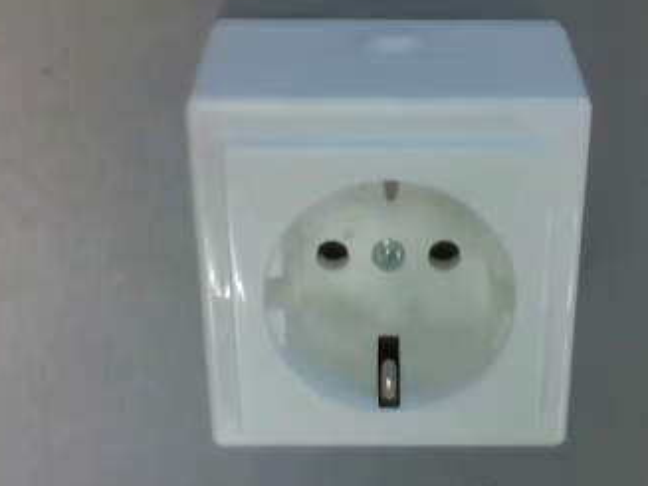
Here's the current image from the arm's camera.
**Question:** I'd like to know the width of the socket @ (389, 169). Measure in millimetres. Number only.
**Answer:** 59

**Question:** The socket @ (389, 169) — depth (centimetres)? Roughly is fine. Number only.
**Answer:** 18

